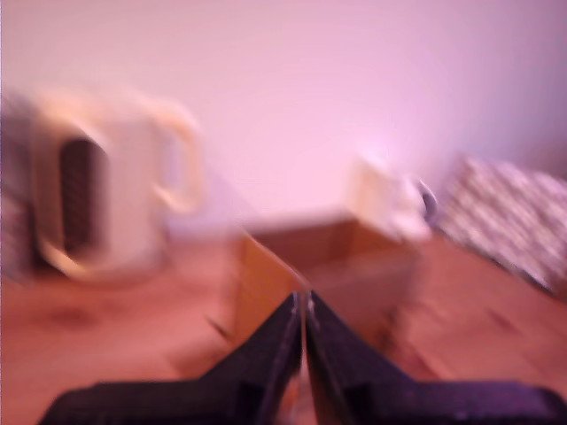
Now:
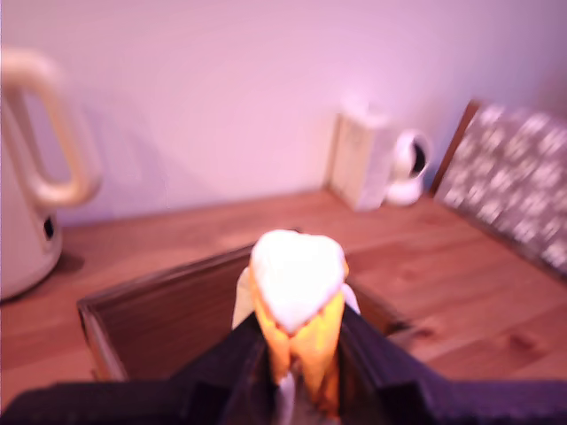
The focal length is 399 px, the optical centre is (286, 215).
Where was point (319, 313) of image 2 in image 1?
moved
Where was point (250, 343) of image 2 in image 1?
on the gripper
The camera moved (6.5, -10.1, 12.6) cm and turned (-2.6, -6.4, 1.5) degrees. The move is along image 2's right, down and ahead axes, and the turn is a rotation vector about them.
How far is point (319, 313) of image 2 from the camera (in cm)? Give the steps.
In image 1: it moved, so can't triangulate
Depth by eye ≈ 9.2 cm
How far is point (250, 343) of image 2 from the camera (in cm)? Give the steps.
In image 1: it moves with the camera, so can't triangulate
Depth by eye ≈ 9.3 cm
